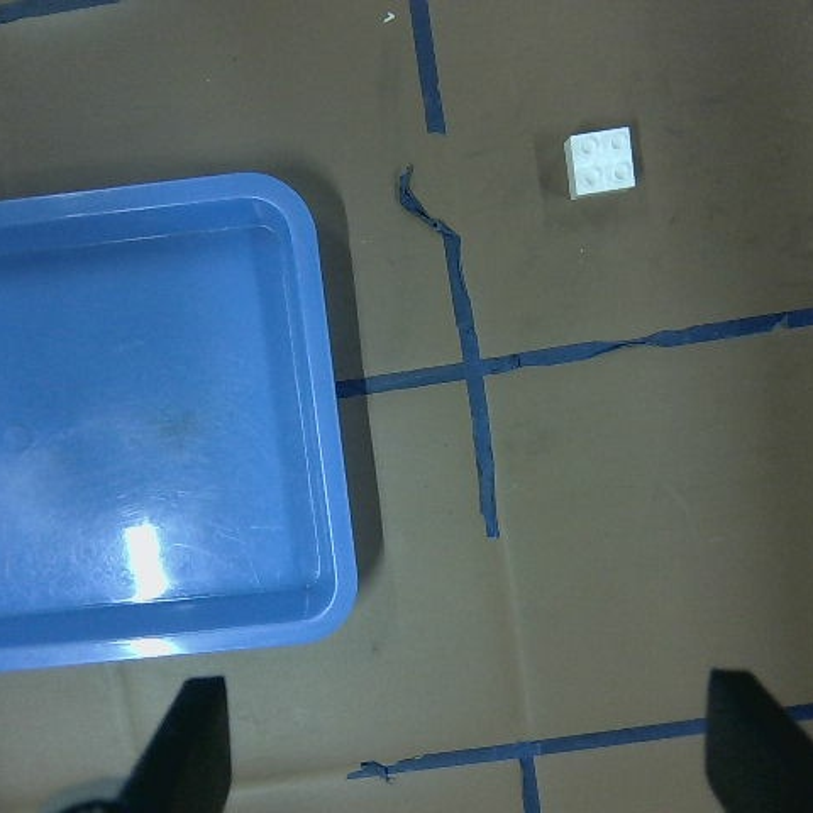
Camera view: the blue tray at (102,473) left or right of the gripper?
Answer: left
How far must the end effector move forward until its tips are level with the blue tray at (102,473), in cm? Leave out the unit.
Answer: 31.2
